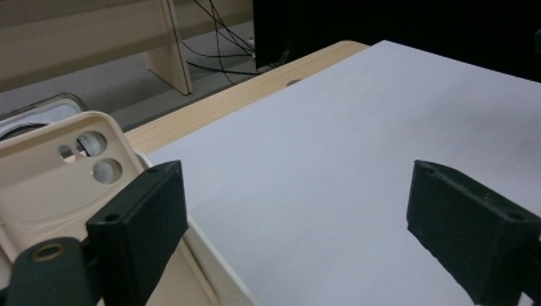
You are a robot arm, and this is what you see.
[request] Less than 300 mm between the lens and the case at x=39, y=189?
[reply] yes
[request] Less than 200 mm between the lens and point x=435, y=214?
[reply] yes
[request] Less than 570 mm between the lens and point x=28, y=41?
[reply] no
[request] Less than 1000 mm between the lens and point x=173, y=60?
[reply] no
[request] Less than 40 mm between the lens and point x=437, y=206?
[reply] no
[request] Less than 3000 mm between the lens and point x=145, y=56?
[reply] yes
